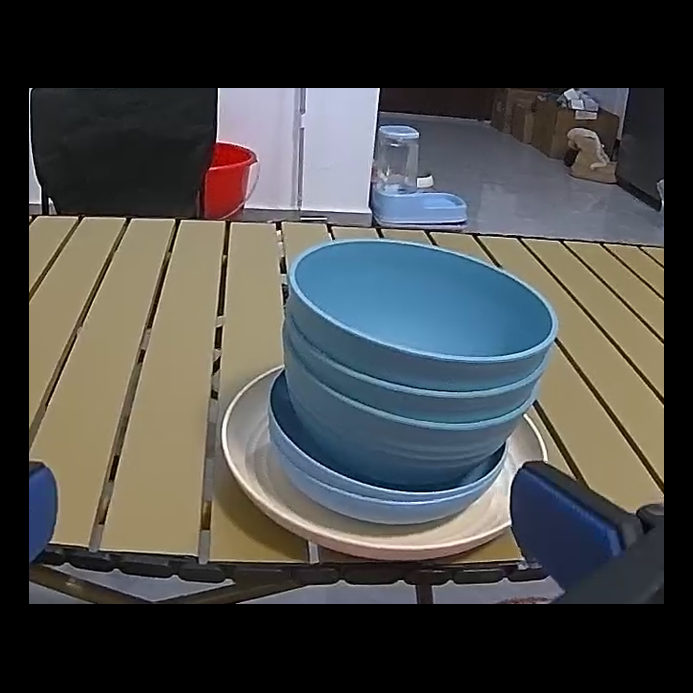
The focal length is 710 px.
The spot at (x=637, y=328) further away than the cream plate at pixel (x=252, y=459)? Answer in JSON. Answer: {"answer": true}
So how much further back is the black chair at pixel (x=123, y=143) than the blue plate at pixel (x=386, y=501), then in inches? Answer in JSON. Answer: {"answer_in": 31.5}
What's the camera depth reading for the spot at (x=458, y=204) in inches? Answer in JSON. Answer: {"answer_in": 86.3}
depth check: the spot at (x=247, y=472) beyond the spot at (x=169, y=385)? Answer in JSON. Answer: {"answer": false}
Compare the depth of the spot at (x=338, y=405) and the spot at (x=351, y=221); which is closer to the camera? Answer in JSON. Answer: {"answer": "spot at (x=338, y=405)"}
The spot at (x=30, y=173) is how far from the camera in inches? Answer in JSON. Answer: {"answer_in": 75.6}
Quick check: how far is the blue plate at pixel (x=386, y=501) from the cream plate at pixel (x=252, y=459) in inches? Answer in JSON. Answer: {"answer_in": 3.4}
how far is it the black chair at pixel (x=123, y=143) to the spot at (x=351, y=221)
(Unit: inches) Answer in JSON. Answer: {"answer_in": 40.7}
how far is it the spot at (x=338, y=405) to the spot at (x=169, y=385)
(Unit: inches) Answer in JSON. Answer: {"answer_in": 7.5}
